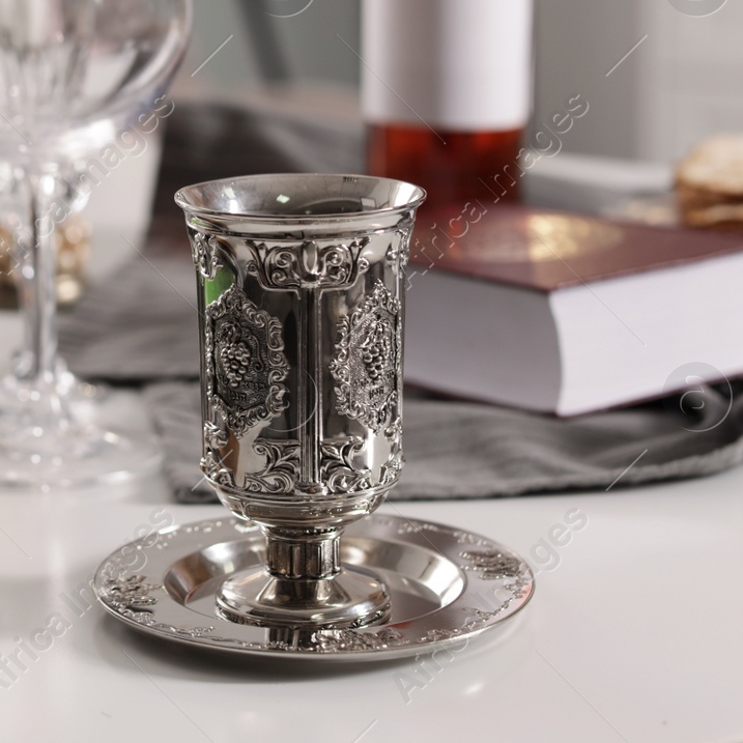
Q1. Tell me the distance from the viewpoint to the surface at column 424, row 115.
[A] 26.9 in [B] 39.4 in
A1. B

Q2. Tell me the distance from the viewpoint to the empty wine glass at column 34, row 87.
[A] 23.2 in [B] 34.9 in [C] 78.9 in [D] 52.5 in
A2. B

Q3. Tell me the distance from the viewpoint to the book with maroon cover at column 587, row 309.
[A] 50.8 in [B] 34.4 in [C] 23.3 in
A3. B

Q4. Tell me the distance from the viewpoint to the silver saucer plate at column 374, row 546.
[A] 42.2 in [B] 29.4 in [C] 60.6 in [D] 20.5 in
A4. B

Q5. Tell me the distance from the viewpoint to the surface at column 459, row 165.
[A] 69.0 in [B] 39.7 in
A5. B

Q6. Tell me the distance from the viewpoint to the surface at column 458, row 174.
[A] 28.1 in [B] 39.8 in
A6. B

